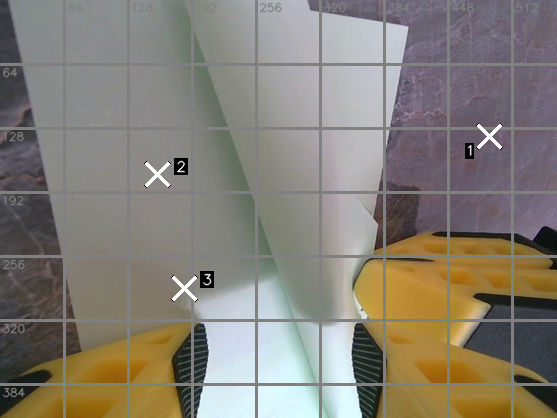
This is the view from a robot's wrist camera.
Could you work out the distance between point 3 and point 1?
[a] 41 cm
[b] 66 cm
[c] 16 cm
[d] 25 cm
[c] 16 cm
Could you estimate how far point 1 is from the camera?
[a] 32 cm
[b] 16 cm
[b] 16 cm
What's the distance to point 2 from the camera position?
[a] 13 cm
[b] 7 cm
[b] 7 cm
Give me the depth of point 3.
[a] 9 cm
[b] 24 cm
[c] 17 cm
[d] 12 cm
[a] 9 cm
